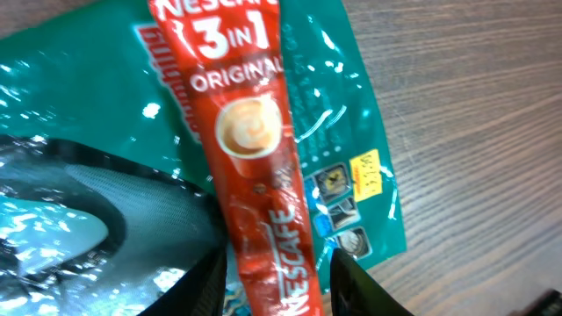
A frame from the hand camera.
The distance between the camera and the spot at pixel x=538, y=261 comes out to 25.4 centimeters.
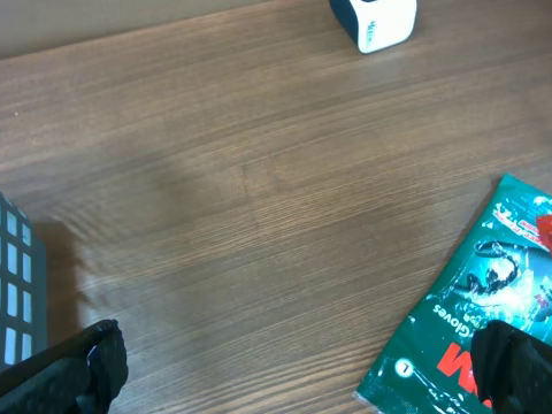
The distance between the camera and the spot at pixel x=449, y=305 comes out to 33.9 centimeters.
